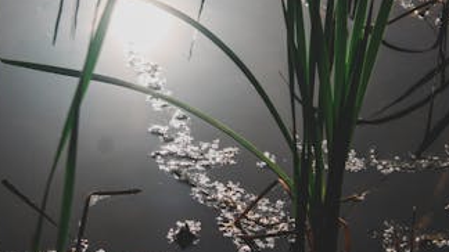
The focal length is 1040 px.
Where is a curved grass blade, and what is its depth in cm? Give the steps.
Pixel: (169, 100)
Endpoints: (3, 58), (291, 180)
Size in the image = √((291 − 3)² + (180 − 58)²) = 313 px
Real size ≈ 51.9 cm
Depth = focal length × real size / size in the image = 1040 × 51.9 / 313 = 172.4 cm
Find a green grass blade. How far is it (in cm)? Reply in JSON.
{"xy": [75, 118], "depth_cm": 127.5}
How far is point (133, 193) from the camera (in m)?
1.894
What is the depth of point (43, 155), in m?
2.017
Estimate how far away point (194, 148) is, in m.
2.046
